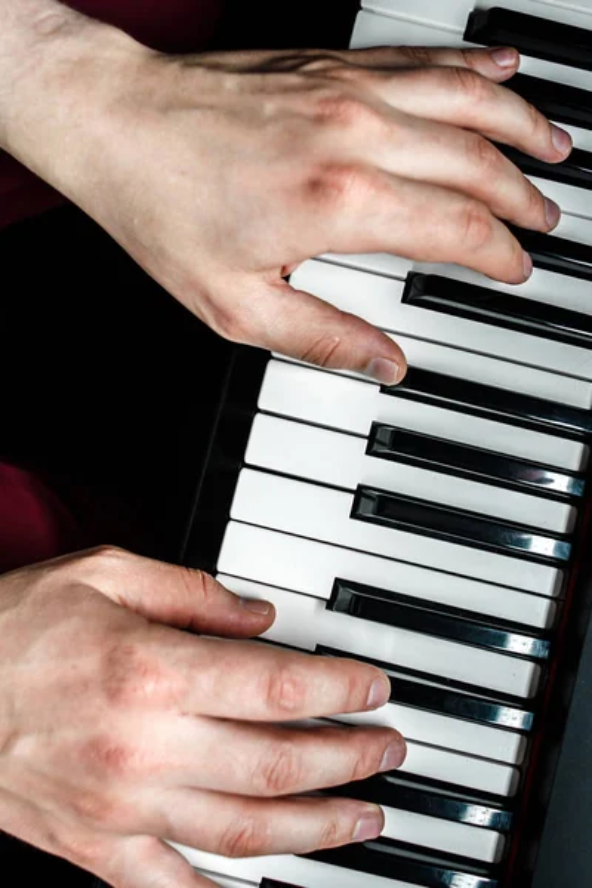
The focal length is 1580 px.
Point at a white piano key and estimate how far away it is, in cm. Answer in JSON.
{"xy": [372, 572], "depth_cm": 66.1}
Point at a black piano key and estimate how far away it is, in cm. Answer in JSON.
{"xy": [456, 526], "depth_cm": 65.9}
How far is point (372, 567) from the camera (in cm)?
66.1
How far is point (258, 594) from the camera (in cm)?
66.2
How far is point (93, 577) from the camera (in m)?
0.66
